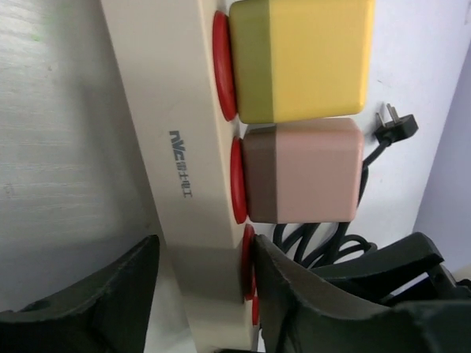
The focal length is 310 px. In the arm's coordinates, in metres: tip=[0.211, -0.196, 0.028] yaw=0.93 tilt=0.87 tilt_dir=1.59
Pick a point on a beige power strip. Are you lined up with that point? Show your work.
Beige power strip: pixel (160, 34)
Going straight down, the gripper lands at: (178, 224)
Error right in the picture ≈ -0.033 m
Error up in the picture ≈ 0.084 m
Picture right, in the arm's axes = (cos(yaw), sin(yaw)) = (cos(0.93), sin(0.93)) = (0.598, 0.802)
Picture up, in the arm's axes = (-sin(yaw), cos(yaw)) = (-0.802, 0.598)
Move = error right × picture right + error up × picture up = -0.033 × (0.598, 0.802) + 0.084 × (-0.802, 0.598) = (-0.087, 0.024) m
Target = tip + move = (0.211, -0.196) + (-0.087, 0.024) = (0.124, -0.172) m
Distance to move = √((-0.087)² + 0.024²) = 0.090 m
Lined up (within 0.02 m)? 0.090 ≥ 0.02, so no
